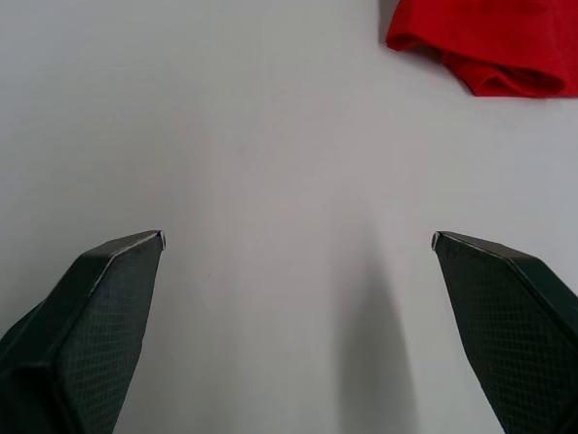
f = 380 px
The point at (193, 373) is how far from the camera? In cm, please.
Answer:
9.5 centimetres
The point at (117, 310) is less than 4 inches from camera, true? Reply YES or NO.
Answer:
YES
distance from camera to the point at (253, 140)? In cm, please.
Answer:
13.8 centimetres
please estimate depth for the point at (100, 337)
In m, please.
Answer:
0.063 metres
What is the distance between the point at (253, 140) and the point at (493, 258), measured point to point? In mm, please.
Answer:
90 millimetres
